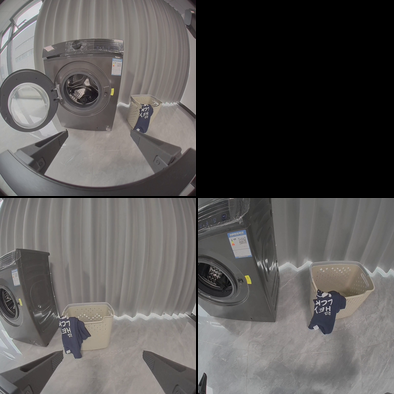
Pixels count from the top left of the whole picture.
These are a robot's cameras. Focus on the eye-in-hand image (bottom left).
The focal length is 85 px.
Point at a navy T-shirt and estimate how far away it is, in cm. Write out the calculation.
Position in the image: (72, 335)
Edges: (61, 339), (90, 333)
Apparent size = sqrt((90 - 61)^2 + (339 - 333)^2) = 30 px
True size ≈ 20.3 cm
Distance = focal length * true size / apparent size = 85 * 20.3 / 30 = 57.5 cm
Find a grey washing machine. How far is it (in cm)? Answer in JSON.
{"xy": [31, 294], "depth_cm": 51.5}
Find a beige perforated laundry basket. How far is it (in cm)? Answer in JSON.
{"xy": [97, 327], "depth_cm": 59.8}
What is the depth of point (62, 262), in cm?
88.7
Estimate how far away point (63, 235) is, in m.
0.717
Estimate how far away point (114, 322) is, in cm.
109.8
